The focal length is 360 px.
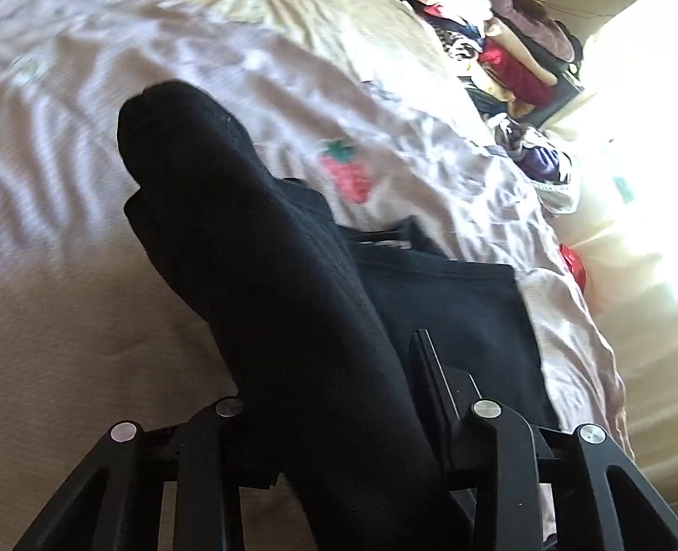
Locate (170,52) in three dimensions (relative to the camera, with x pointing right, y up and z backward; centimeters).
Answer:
(-15.9, 20.2, -25.7)

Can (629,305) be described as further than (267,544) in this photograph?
Yes

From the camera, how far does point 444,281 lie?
0.321 metres

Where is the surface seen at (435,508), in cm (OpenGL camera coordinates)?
(2.0, -5.1, -6.3)

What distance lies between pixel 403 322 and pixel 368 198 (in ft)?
0.411

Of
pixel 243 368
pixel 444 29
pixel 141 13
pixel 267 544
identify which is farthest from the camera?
pixel 444 29

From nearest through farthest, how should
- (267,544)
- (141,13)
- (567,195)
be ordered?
(267,544)
(141,13)
(567,195)

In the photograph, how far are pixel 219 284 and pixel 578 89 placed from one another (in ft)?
6.627

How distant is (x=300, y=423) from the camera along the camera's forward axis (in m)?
0.071

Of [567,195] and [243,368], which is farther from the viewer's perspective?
[567,195]

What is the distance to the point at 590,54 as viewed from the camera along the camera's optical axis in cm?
132.6

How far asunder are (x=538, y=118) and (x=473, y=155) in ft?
4.474

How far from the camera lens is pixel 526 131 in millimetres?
1357

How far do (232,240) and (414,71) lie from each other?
0.759m

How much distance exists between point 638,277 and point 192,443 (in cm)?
176.8

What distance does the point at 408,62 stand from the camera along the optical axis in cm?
69.3

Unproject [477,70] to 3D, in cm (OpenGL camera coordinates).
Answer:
(60.1, 89.5, -129.8)

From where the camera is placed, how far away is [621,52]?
1.144 m

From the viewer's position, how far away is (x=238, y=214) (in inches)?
3.37

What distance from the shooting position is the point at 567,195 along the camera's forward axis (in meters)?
1.306

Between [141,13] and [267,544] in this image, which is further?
[141,13]

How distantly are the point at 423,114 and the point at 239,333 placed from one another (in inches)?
20.20

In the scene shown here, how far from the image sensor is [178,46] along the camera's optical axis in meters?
0.267
